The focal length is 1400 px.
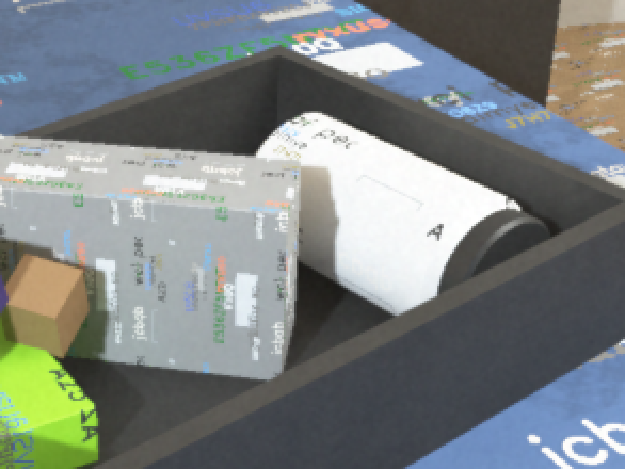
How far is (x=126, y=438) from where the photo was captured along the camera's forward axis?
63.3cm

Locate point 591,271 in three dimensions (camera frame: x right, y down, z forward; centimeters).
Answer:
(12.8, 1.7, 68.0)

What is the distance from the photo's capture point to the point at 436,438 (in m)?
0.641

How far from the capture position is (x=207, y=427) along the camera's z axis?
1.730 feet

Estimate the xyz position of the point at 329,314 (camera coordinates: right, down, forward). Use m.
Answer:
(0.008, 0.041, 0.731)

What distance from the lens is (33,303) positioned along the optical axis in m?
0.618

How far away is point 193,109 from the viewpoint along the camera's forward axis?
0.809 metres

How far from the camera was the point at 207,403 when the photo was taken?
65.9 centimetres

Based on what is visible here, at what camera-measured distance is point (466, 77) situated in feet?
3.315

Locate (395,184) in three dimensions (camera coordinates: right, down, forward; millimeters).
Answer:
(40, -25, 701)

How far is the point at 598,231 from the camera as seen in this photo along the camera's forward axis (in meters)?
0.673

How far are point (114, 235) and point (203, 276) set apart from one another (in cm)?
4.6

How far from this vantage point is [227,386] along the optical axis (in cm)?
67.1
